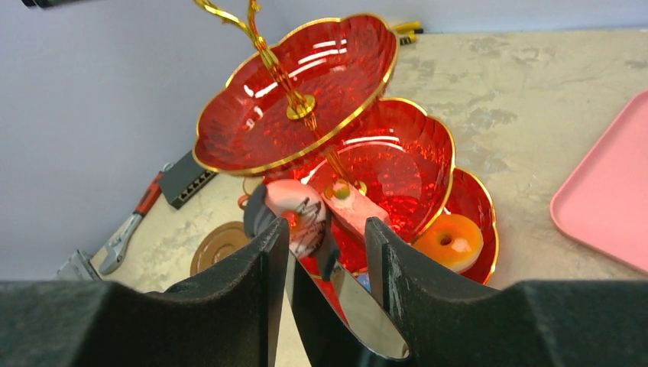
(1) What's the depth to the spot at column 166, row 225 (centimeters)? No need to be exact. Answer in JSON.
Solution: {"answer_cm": 61}
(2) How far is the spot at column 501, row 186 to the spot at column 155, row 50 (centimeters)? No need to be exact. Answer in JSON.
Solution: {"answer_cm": 69}
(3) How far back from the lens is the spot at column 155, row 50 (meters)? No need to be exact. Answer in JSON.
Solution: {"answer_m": 0.67}
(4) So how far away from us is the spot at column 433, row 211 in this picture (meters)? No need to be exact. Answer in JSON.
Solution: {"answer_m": 0.23}
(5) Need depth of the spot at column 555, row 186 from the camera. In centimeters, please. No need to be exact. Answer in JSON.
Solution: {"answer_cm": 36}
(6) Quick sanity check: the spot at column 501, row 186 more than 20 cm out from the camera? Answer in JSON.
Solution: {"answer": true}
